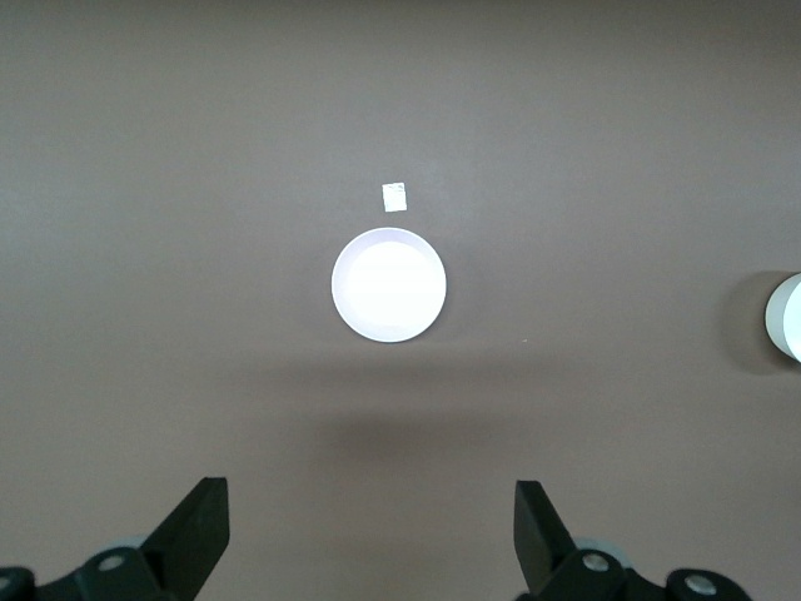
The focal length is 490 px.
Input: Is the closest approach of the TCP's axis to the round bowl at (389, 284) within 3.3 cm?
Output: Nope
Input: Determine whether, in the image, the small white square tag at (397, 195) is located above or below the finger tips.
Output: The small white square tag at (397, 195) appears above the finger tips in the image.
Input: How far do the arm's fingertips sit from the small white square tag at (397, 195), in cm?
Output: 41.2 cm away.
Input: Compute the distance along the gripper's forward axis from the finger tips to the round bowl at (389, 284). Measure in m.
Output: 0.384 m or so.
